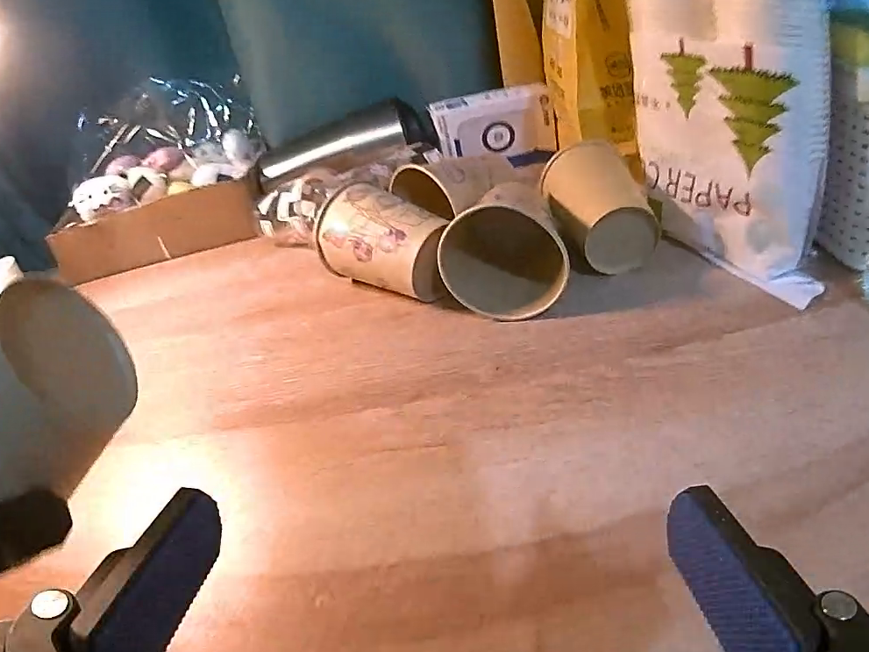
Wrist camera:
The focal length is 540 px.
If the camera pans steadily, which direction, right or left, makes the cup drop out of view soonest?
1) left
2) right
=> 1) left
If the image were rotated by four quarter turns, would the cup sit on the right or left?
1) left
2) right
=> 2) right
